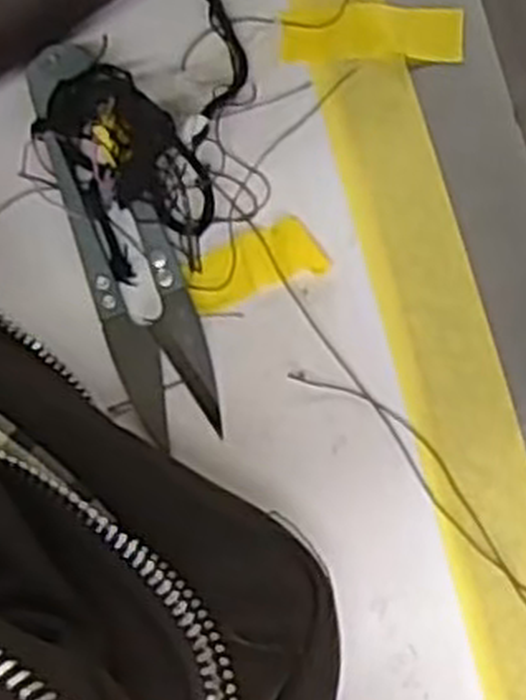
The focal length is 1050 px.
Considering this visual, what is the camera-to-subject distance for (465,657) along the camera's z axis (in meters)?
0.230

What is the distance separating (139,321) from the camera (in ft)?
0.859

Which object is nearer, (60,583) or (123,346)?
(60,583)

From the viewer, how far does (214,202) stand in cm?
26.3

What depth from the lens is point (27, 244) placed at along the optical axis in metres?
0.271

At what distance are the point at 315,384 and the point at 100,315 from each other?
0.180ft

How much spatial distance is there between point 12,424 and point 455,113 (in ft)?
0.424

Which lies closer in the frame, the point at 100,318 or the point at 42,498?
the point at 42,498

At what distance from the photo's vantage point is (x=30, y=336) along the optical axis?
0.263 metres

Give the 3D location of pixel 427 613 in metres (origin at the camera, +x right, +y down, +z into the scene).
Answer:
(0.037, 0.059, 0.233)

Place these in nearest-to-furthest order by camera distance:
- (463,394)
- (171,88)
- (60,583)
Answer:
(60,583) < (463,394) < (171,88)

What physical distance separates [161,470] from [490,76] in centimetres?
12.8

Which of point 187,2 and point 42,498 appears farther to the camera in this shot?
point 187,2

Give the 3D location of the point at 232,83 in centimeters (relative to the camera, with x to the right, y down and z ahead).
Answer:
(-0.7, -6.9, 27.2)

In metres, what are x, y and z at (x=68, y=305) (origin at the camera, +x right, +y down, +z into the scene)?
(-0.046, -0.011, 0.264)

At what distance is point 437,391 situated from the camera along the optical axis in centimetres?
24.4

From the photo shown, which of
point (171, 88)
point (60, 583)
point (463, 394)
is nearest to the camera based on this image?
point (60, 583)

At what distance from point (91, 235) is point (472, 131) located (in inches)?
3.83

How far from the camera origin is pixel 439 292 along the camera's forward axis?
0.819ft

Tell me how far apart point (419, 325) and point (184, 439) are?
0.062 m

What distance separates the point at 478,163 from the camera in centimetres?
25.7

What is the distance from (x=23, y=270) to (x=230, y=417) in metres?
0.064

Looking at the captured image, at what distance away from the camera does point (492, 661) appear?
0.749 ft
